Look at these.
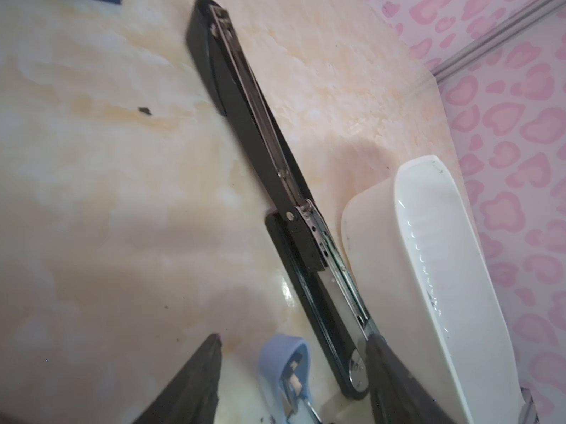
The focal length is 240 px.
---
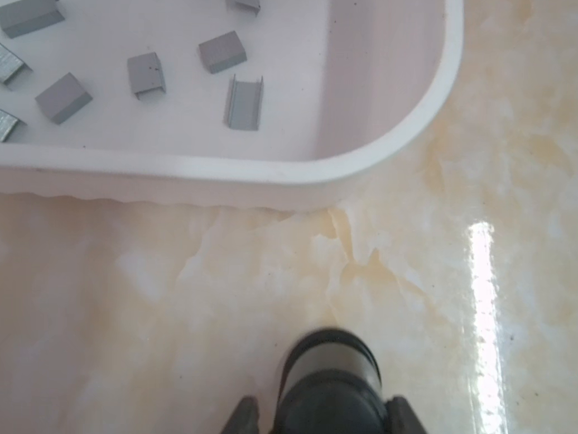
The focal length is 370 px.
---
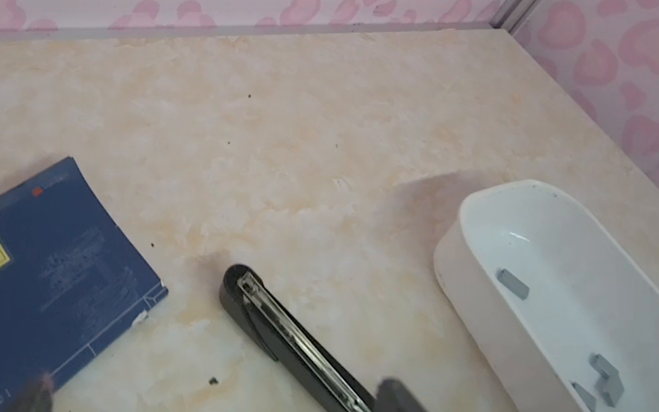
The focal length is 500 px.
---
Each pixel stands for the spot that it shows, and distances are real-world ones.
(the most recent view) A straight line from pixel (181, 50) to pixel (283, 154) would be 6.4 in long.
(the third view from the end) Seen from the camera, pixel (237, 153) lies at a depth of 6.8 in.
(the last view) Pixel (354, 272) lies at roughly 18.5 in from the camera.
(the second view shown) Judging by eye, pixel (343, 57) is 6.9 in from the camera.
